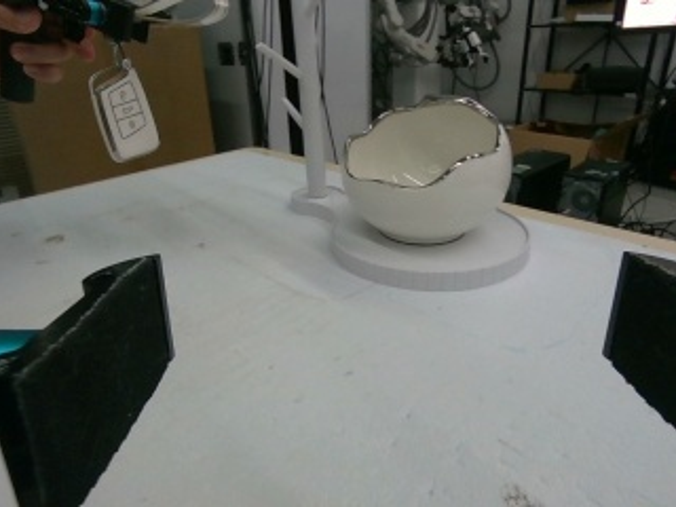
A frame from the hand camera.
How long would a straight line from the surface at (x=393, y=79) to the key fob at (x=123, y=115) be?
Roughly 262.4 cm
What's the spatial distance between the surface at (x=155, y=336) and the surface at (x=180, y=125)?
Roughly 180.7 cm
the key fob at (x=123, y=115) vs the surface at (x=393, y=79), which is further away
The surface at (x=393, y=79)
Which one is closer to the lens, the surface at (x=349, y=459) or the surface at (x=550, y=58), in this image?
The surface at (x=349, y=459)
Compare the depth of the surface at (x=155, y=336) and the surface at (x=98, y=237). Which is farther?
The surface at (x=98, y=237)
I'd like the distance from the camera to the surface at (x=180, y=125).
Roughly 173.2 cm
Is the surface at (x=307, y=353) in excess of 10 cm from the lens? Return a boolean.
True
